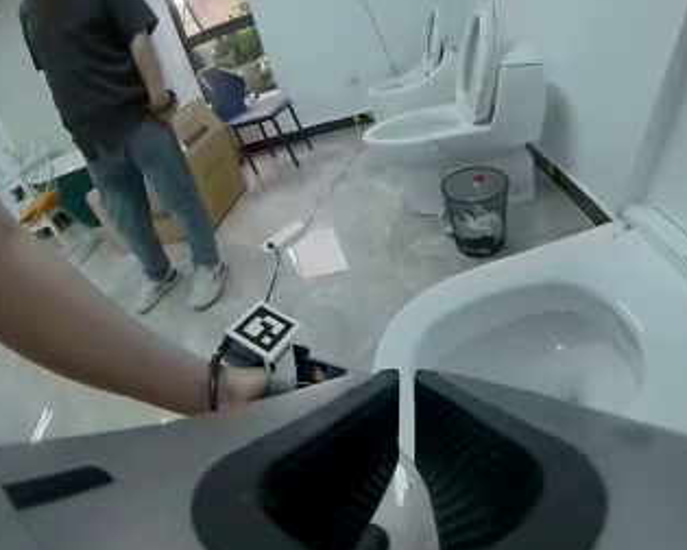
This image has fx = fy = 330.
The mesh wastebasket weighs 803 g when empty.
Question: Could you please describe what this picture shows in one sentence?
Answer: A gripper is held beside a white toilet in a bright room, with a person standing near a cardboard box and more bathroom fixtures, a chair and a mesh bin in the background.

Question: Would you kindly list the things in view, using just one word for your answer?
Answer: Toilets, person, bin, chair, box, paper, gripper, marker, window.

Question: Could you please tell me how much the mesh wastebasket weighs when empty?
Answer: The mesh wastebasket weighs 803 g when empty.

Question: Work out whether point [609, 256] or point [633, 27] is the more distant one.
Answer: point [633, 27]

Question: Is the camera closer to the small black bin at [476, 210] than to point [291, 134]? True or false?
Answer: true

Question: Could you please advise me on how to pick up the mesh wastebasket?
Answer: Grip its rim and keep it upright.

